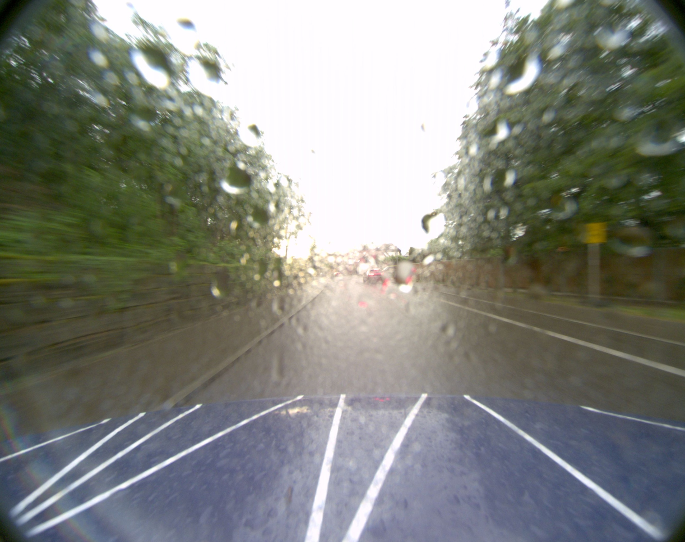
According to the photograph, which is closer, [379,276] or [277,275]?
[277,275]

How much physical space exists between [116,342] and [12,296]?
5.31ft

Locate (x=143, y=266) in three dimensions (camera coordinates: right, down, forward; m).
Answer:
(-4.91, -0.19, 5.90)

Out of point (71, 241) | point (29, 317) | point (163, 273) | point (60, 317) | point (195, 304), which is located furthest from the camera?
point (195, 304)

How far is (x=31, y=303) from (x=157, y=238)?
13.1 feet

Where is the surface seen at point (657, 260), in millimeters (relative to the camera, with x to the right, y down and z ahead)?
(10672, -437, 8184)

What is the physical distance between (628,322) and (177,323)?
11.4m

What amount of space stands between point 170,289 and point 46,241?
7.91 ft

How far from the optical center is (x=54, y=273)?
4.08 m

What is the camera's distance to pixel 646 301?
334 inches

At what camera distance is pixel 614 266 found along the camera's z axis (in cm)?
908

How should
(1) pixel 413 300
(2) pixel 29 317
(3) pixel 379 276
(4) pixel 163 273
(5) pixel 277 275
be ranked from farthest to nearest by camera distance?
(3) pixel 379 276
(5) pixel 277 275
(1) pixel 413 300
(4) pixel 163 273
(2) pixel 29 317

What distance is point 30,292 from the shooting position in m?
3.64

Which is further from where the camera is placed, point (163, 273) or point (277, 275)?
point (277, 275)

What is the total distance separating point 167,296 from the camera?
6267mm

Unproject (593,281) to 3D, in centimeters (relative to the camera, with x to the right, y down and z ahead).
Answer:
(999, 32, 963)

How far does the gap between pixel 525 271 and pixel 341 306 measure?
30.0 feet

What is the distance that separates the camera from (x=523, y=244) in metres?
11.5

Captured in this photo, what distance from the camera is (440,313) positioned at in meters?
8.54

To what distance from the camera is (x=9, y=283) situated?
351 cm

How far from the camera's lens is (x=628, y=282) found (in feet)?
28.8

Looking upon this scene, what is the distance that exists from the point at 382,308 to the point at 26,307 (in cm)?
900

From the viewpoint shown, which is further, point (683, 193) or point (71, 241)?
point (683, 193)
